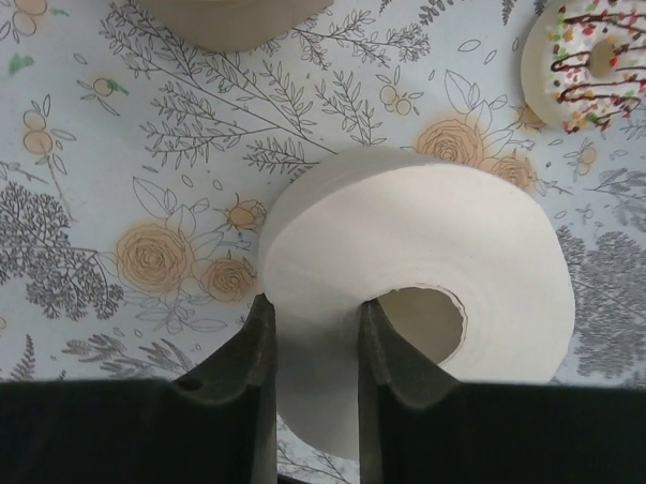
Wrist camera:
Which one's further back, the desk at <71, 151> or the brown-wrapped roll at <231, 14>?
Answer: the desk
Which one's further back, point <257, 464> or the sprinkled doughnut at <597, 55>?
Answer: the sprinkled doughnut at <597, 55>
Which one's further back, point <547, 154> or point <540, 88>?
Answer: point <547, 154>
Which one's further back, point <543, 179> or point <434, 270>?
Answer: point <543, 179>
Which one's further back, point <194, 198> or point <313, 337>?
Answer: point <194, 198>
